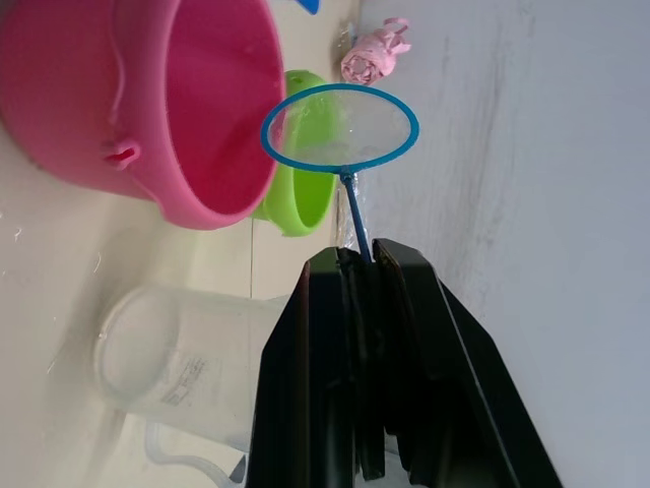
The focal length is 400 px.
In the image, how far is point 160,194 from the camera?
0.142 metres

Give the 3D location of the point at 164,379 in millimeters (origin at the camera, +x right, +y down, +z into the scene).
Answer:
(-88, 76, 217)

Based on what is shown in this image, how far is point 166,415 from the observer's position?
0.216 meters

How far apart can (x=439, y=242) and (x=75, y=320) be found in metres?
0.602

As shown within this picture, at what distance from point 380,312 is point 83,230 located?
0.657 ft

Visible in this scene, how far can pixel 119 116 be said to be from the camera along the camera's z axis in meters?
0.123

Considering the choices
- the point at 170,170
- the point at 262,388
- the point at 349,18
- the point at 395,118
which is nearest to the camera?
the point at 262,388

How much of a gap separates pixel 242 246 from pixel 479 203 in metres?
0.454

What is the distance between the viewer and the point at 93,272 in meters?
0.222

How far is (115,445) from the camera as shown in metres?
0.251

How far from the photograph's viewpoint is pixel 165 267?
11.00 inches

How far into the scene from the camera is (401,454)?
2.56 inches

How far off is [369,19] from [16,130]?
0.646 metres

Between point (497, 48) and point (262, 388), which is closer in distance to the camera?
point (262, 388)

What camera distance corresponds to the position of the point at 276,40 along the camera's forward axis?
196 mm

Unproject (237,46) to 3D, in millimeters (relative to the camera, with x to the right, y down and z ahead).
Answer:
(-44, -96, 197)

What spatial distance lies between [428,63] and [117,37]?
64.1 cm

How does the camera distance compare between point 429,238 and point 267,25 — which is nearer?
point 267,25

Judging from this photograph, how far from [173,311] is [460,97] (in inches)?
23.41

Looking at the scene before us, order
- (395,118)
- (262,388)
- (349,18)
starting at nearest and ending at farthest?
(262,388) → (395,118) → (349,18)

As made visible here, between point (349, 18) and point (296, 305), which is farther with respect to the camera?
point (349, 18)

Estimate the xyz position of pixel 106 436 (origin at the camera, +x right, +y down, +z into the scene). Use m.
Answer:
(-0.135, 0.120, 0.243)

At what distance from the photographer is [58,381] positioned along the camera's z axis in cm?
20.9
